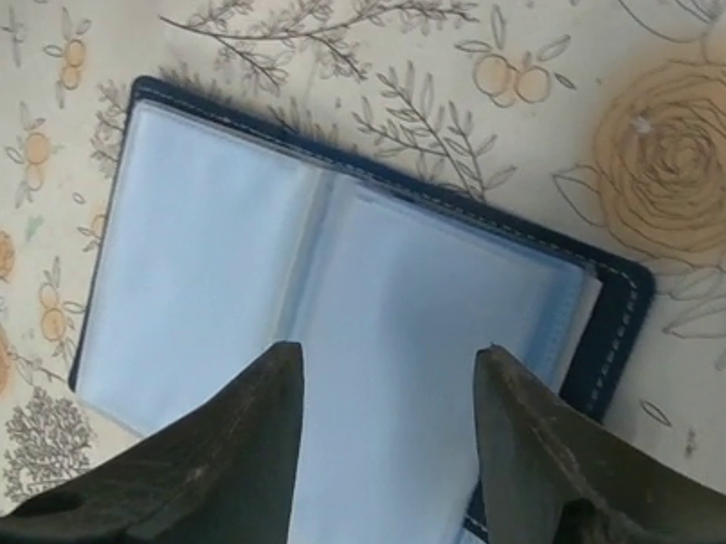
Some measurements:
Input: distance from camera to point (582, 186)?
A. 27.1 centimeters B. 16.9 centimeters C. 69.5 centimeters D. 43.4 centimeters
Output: B
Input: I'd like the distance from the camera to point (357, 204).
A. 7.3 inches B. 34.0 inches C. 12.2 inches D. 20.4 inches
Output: A
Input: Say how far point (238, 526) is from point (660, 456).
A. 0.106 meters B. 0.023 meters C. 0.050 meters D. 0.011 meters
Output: A
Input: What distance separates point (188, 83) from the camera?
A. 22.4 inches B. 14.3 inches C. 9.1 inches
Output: C
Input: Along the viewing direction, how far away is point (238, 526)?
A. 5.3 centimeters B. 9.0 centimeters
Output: B
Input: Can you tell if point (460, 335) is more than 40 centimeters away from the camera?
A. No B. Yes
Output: A
